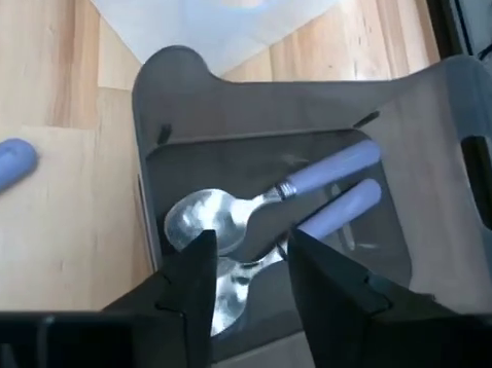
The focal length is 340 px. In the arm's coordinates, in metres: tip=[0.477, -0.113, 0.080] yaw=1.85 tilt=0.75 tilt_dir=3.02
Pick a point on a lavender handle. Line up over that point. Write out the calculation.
Lavender handle: pixel (356, 157)
Where the gripper would land: (192, 262)
Gap right in the picture ≈ 0.110 m
Gap up in the picture ≈ 0.072 m
Picture right, in the arm's axes = (cos(yaw), sin(yaw)) = (cos(1.85), sin(1.85)) = (-0.276, 0.961)
Picture up, in the arm's axes = (-sin(yaw), cos(yaw)) = (-0.961, -0.276)
Move = gap right × picture right + gap up × picture up = 0.110 × (-0.276, 0.961) + 0.072 × (-0.961, -0.276) = (-0.100, 0.086) m
Target = tip + move = (0.477, -0.113) + (-0.100, 0.086) = (0.377, -0.027) m
Length of the move = √((-0.100)² + 0.086²) = 0.132 m
Lined up before the move (within 0.02 m)? 0.132 ≥ 0.02, so no
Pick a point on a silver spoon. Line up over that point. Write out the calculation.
Silver spoon: pixel (208, 210)
Where the gripper would land: (192, 262)
Gap right in the picture ≈ 0.002 m
Gap up in the picture ≈ 0.024 m
Picture right, in the arm's axes = (cos(yaw), sin(yaw)) = (cos(1.85), sin(1.85)) = (-0.276, 0.961)
Picture up, in the arm's axes = (-sin(yaw), cos(yaw)) = (-0.961, -0.276)
Move = gap right × picture right + gap up × picture up = 0.002 × (-0.276, 0.961) + 0.024 × (-0.961, -0.276) = (-0.024, -0.005) m
Target = tip + move = (0.477, -0.113) + (-0.024, -0.005) = (0.453, -0.118) m
Length of the move = √((-0.024)² + (-0.005)²) = 0.025 m
Lined up before the move (within 0.02 m)? 0.025 ≥ 0.02, so no
